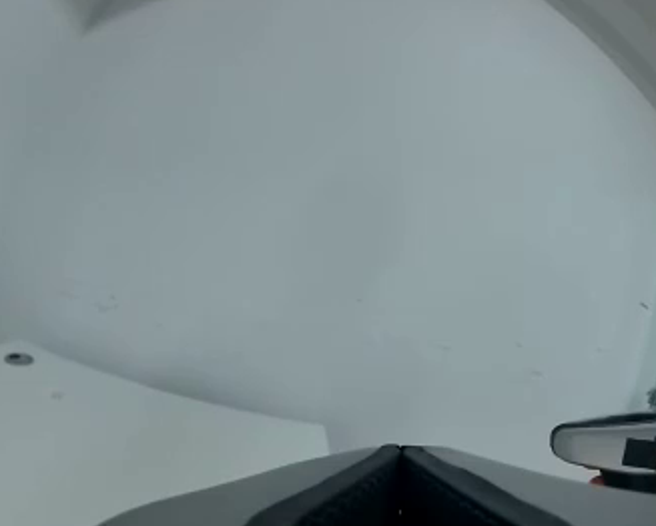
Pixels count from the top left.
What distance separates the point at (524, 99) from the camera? roughly 34.2 inches
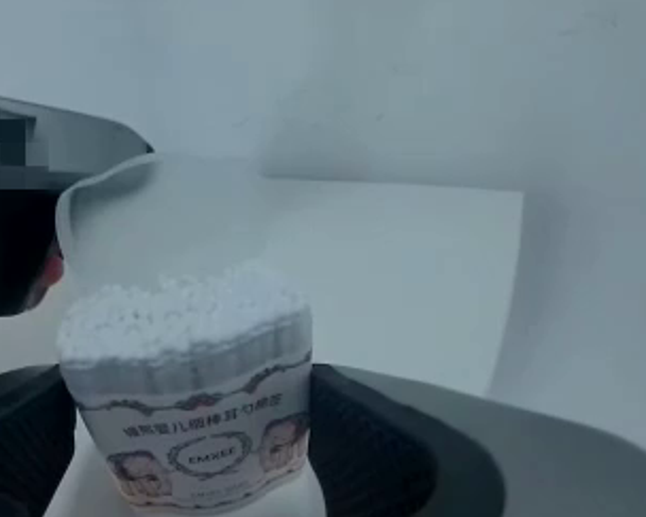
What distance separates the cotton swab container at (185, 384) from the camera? roughly 2.6 inches
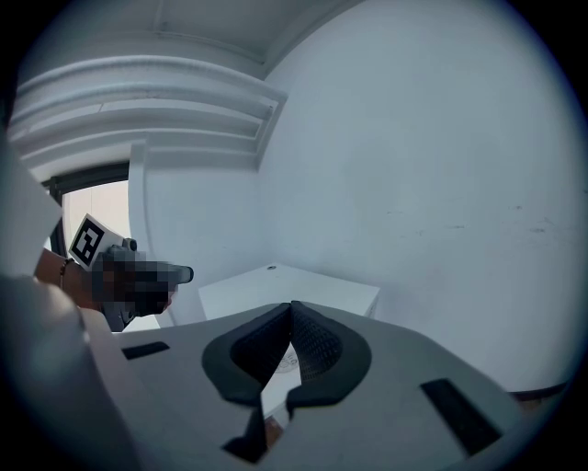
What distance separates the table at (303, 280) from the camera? roughly 29.2 inches
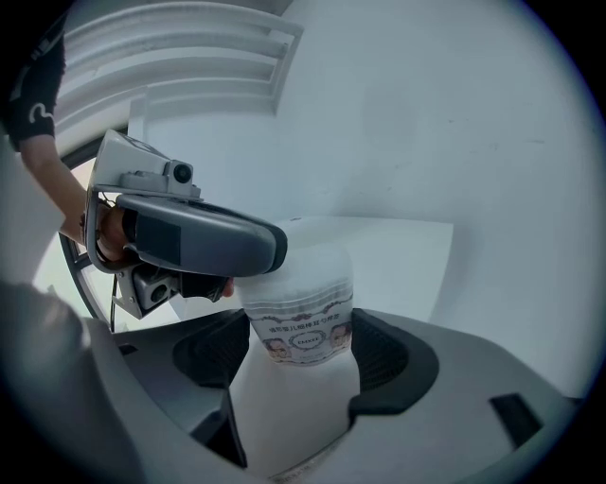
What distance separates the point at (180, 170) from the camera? roughly 3.7 inches
